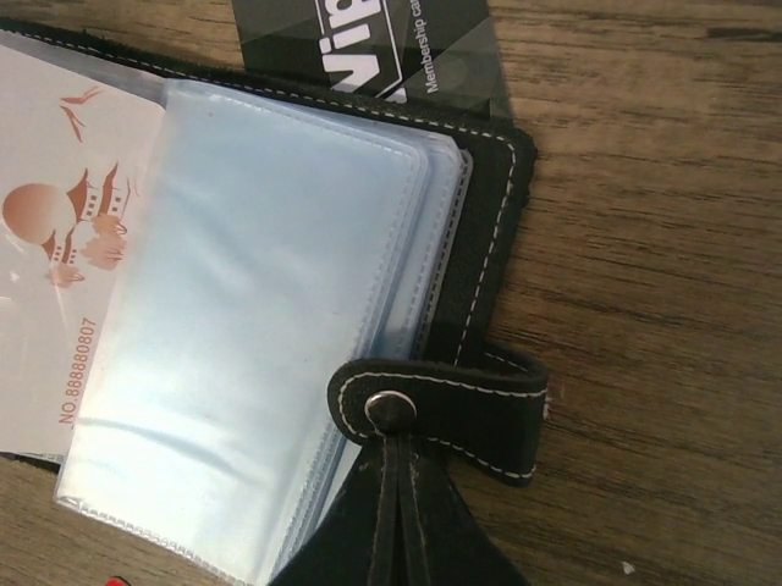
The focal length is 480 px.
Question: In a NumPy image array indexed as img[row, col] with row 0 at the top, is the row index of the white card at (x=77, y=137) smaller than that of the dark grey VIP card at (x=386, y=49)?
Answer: No

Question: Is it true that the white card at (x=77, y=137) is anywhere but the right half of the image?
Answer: Yes

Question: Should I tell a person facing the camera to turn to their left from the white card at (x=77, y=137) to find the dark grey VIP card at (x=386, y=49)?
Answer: Yes

